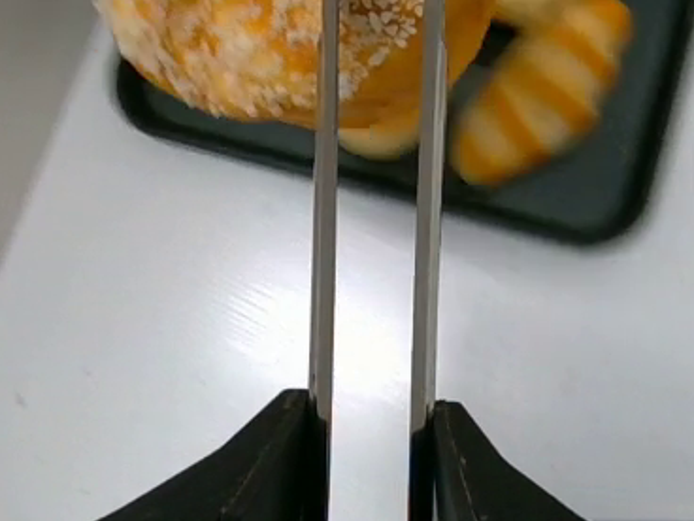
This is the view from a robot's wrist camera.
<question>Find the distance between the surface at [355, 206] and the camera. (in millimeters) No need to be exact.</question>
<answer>471 millimeters</answer>
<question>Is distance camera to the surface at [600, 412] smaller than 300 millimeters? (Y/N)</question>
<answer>N</answer>
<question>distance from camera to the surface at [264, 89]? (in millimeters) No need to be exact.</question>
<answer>196 millimeters</answer>
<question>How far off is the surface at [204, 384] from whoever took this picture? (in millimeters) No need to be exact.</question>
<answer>468 millimeters</answer>
